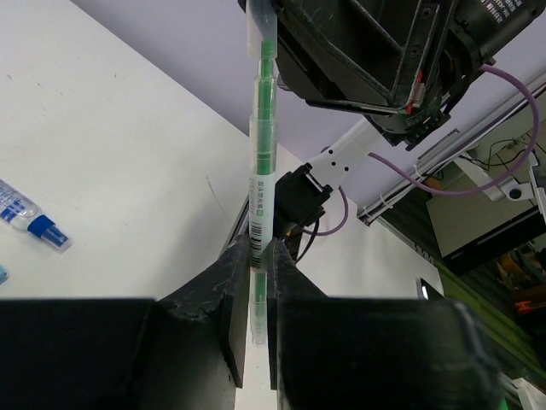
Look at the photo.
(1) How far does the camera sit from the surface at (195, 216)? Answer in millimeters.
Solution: ~542 mm.
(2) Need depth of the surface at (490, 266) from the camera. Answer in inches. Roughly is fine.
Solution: ~170 in.
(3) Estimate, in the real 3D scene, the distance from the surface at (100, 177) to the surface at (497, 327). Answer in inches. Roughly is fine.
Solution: ~157 in.
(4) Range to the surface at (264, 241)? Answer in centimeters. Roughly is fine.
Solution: ~13 cm.
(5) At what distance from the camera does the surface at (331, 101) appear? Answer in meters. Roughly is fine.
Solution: ~0.17 m.
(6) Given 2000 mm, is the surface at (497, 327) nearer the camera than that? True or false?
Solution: False.
